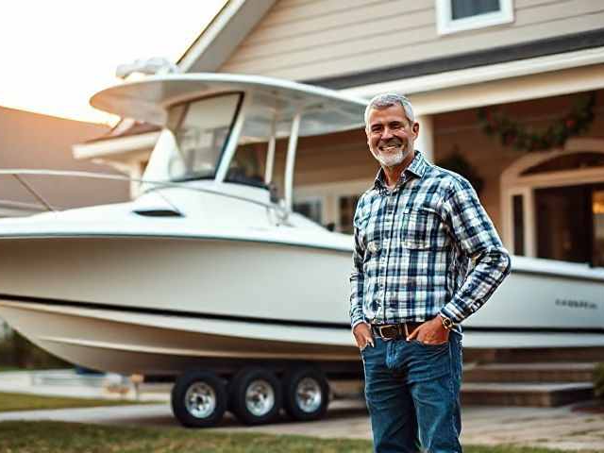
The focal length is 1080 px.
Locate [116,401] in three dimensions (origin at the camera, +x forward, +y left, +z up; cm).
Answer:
(1318, 226, -214)

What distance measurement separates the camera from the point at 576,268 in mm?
11889

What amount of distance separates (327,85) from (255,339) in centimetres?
431

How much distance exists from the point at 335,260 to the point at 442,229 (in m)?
5.91

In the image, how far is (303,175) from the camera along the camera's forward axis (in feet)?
52.5

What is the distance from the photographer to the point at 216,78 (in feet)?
31.3

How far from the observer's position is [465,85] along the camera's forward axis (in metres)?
11.4

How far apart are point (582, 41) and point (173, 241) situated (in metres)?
4.71

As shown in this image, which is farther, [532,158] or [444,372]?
[532,158]

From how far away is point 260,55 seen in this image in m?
13.6

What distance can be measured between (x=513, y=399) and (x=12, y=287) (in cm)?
519

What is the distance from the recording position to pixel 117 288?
28.4ft

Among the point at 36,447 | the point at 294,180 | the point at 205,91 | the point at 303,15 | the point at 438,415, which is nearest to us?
the point at 438,415

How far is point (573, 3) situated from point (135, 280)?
5.53 metres

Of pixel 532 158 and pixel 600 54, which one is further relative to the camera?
pixel 532 158

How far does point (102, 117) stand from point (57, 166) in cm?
319

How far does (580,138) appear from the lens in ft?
45.6

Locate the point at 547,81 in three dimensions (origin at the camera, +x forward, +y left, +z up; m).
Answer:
(11.02, -2.48, 1.46)

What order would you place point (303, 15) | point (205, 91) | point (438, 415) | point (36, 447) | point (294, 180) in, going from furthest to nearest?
point (294, 180)
point (303, 15)
point (205, 91)
point (36, 447)
point (438, 415)

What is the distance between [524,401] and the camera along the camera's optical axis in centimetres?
1084

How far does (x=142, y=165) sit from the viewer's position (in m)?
14.9

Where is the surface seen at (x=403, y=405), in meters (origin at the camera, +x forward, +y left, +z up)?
(3.80, -0.35, -0.63)

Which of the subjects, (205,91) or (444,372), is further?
(205,91)
